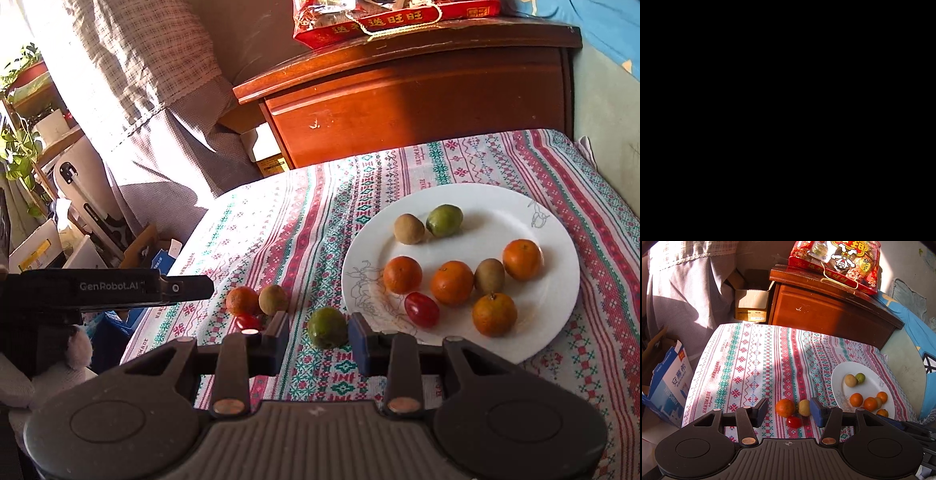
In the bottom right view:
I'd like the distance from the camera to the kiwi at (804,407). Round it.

22 centimetres

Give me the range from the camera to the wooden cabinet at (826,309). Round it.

36 centimetres

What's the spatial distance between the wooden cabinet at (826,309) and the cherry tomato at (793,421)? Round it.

31 centimetres

